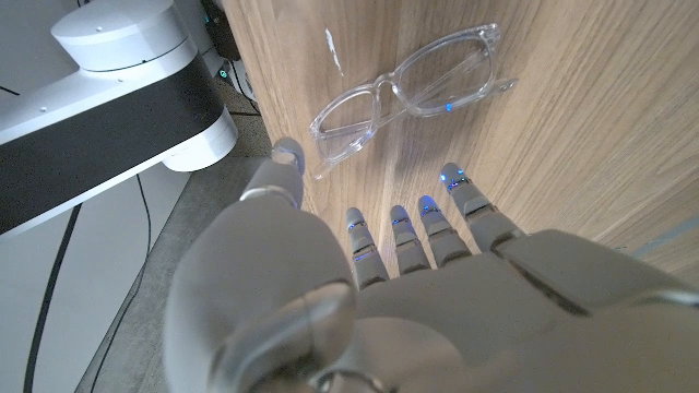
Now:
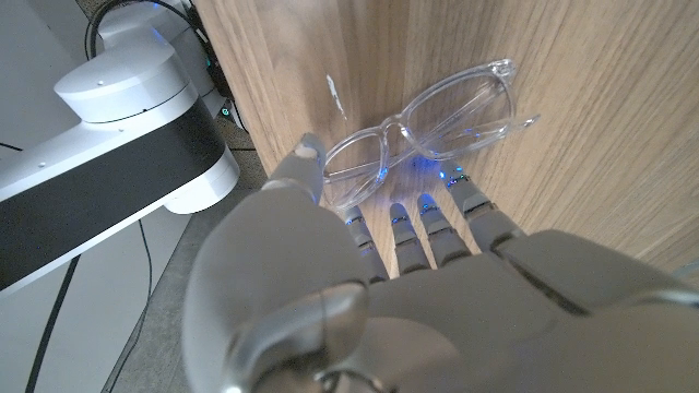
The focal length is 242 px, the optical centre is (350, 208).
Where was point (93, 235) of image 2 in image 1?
[94, 184]
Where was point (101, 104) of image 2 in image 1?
[99, 51]
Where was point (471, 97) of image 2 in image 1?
[459, 61]
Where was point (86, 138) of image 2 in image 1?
[86, 86]
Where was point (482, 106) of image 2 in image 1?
[469, 70]
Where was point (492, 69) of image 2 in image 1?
[479, 33]
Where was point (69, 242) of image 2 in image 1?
[68, 191]
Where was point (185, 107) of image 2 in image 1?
[184, 61]
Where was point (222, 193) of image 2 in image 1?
[220, 154]
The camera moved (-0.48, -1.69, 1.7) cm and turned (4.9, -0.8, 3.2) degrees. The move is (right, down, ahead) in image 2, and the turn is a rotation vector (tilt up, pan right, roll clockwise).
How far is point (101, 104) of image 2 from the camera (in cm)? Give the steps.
In image 1: (99, 51)
Lens distortion: small, but non-square pixels can throw off triangulation
Depth by eye ≈ 31.8 cm
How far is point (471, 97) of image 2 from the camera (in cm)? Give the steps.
In image 1: (459, 61)
Lens distortion: small, but non-square pixels can throw off triangulation
Depth by eye ≈ 15.3 cm
